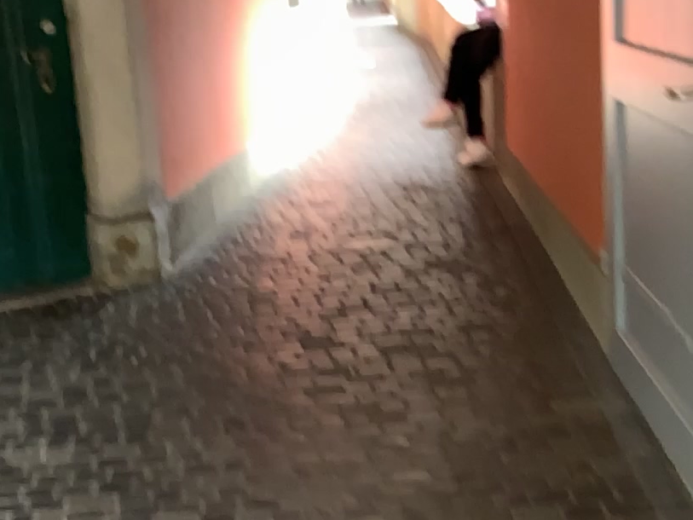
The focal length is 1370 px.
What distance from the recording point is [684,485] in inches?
141

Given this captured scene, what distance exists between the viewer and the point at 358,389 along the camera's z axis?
4.53 meters

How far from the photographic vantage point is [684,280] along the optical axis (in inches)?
135

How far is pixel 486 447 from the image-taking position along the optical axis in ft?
13.0

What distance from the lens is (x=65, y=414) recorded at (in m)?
4.50

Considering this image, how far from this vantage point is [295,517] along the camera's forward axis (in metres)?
3.56
